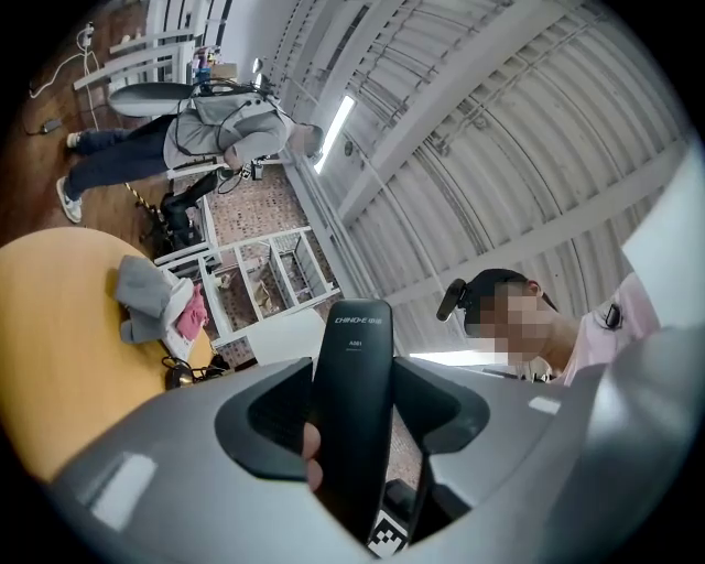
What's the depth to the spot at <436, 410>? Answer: The camera is 6.8cm from the spot at <436, 410>.
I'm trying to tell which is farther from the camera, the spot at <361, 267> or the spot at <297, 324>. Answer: The spot at <361, 267> is more distant.
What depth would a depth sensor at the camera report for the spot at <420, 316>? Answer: The spot at <420, 316> sits about 249.4cm away.
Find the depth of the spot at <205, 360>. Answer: Estimated at 45.3cm.
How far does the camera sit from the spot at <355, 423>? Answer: Its depth is about 8.8cm.
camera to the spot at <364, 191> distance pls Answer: 217.9cm from the camera.
